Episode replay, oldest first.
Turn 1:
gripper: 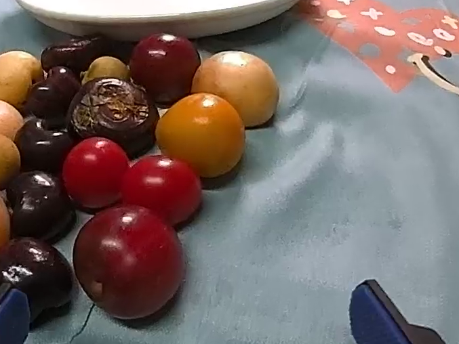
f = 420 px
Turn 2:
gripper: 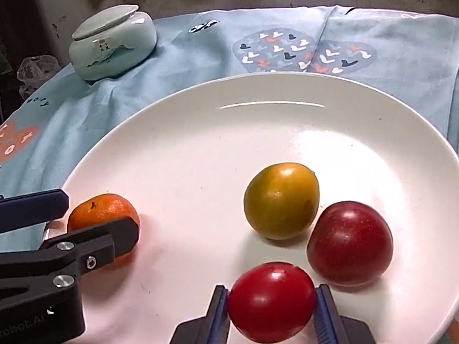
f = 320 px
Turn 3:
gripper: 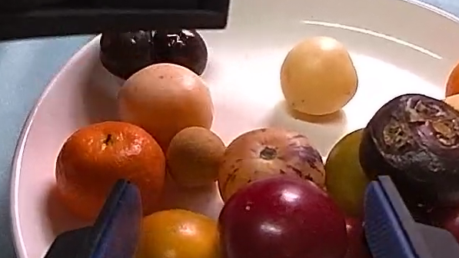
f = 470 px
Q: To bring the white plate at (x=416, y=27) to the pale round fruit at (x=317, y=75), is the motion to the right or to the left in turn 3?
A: Left.
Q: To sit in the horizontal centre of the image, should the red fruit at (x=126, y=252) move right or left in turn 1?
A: Right.
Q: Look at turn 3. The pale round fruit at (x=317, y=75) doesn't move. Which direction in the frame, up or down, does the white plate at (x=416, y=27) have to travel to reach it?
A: Down.
